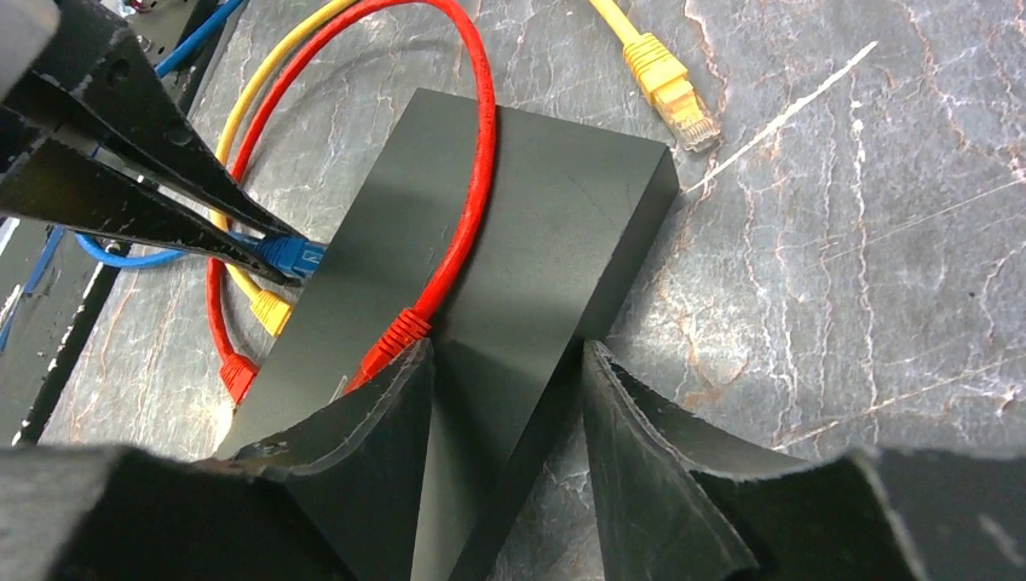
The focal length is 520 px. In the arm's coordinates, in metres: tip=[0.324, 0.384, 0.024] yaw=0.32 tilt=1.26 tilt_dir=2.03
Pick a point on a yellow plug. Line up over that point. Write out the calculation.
Yellow plug: pixel (661, 73)
Where the gripper would land: (506, 352)
Gap right in the image ≈ 0.050 m
Gap up in the image ≈ 0.089 m
Image right, in the arm's axes = (cos(yaw), sin(yaw)) = (cos(0.32), sin(0.32)) = (0.949, 0.315)
Image up, in the arm's axes = (-sin(yaw), cos(yaw)) = (-0.315, 0.949)
Move = gap right * image right + gap up * image up = 0.050 * (0.949, 0.315) + 0.089 * (-0.315, 0.949) = (0.019, 0.100) m
New position = tip + move = (0.324, 0.384) + (0.019, 0.100) = (0.343, 0.484) m
Distance to move = sqrt(0.019^2 + 0.100^2) = 0.102 m
Lined up to begin with (within 0.02 m)? 0.102 >= 0.02, so no
